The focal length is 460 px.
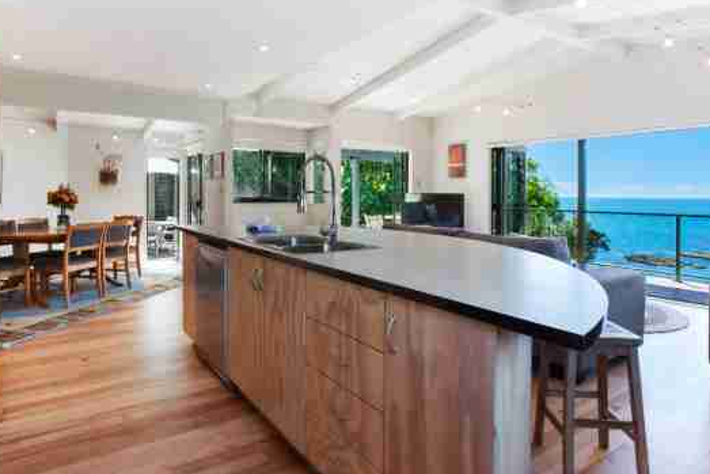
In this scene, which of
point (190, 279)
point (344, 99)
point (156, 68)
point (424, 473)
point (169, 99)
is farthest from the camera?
point (344, 99)

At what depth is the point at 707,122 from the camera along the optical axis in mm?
5576

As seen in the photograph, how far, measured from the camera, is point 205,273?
2867mm

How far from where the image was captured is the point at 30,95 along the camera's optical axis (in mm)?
4991

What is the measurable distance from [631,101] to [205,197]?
20.7 ft

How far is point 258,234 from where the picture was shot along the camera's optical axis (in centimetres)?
286

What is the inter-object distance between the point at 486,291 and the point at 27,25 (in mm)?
4345

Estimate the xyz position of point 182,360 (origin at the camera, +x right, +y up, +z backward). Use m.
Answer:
(-1.20, -0.85, -3.15)

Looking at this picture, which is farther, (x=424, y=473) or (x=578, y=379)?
(x=578, y=379)

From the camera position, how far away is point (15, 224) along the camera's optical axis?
16.0 ft

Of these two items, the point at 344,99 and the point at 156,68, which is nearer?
the point at 156,68

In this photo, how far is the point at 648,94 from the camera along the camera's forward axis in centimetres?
598

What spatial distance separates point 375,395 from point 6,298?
16.7ft

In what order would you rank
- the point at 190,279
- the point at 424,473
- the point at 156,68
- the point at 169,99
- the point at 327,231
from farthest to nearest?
the point at 169,99 > the point at 156,68 > the point at 190,279 > the point at 327,231 > the point at 424,473

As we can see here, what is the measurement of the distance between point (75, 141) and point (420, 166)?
607 centimetres

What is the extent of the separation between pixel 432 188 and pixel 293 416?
725 cm

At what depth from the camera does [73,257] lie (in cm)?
471

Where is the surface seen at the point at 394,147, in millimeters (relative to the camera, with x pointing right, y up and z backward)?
(703, 1666, -8442)

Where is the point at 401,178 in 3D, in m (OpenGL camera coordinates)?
(0.86, 1.14, -8.89)

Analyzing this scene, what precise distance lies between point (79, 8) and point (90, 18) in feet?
0.66

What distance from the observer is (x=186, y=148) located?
872cm

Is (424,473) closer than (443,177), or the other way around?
(424,473)

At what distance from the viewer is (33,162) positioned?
270 inches
